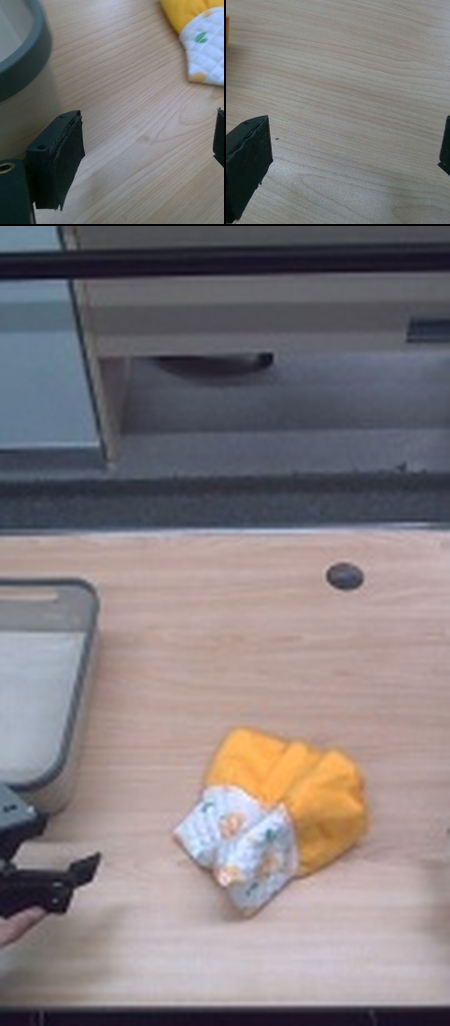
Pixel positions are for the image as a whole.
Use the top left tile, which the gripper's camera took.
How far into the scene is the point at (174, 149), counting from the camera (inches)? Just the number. 6.2
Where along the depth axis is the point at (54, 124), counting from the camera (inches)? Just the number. 3.4
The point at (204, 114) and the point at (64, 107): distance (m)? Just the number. 0.122
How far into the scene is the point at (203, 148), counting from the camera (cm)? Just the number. 15.9
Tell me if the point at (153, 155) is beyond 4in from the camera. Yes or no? yes
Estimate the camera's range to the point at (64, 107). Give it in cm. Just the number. 17.6
